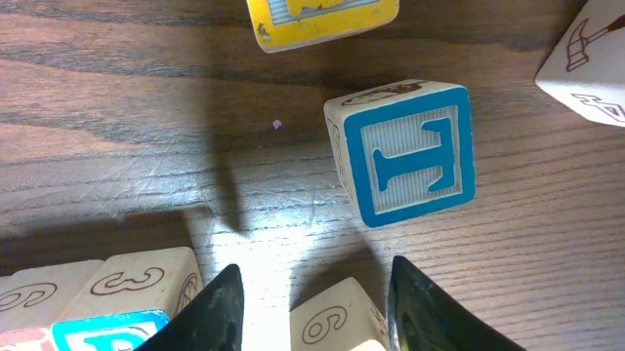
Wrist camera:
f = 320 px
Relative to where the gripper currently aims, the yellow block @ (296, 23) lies 2 millimeters to the left and 72 millimeters up.
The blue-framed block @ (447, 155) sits 55 millimeters from the gripper's fingertips.
